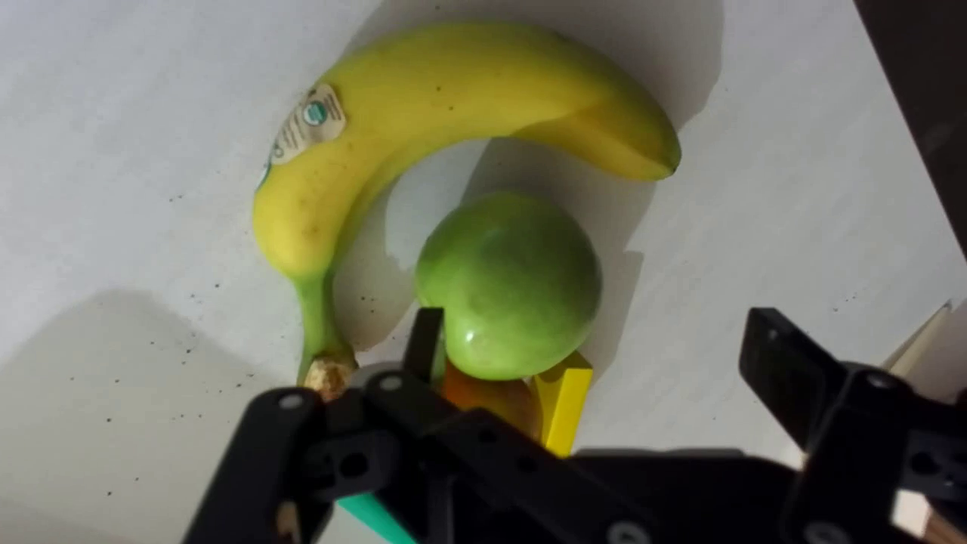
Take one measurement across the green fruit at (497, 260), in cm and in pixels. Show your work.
Real size ≈ 6.9 cm
Endpoints: (466, 204), (556, 364)
Size in the image = √((556 − 466)² + (364 − 204)²) = 184 px
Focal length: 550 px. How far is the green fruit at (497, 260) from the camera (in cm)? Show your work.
Distance = focal length × real size / size in the image = 550 × 6.9 / 184 = 20.6 cm
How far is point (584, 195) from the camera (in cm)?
25.6
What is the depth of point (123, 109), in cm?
19.0
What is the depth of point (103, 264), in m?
0.203
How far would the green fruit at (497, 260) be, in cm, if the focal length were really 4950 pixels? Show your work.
Distance = focal length × real size / size in the image = 4950 × 6.9 / 184 = 185.6 cm
